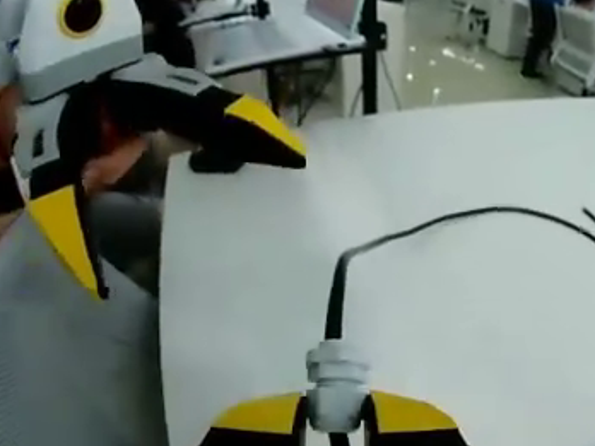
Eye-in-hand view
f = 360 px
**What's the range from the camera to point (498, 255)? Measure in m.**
Estimated at 0.371 meters.

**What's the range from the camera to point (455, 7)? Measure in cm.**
I'd say 359.8 centimeters.

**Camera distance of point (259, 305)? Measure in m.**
I'd say 0.356 meters.

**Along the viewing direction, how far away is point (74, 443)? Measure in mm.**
Around 205 millimeters.

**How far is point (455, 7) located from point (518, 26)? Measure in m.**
The distance is about 0.992 meters.

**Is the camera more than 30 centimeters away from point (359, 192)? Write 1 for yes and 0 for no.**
1

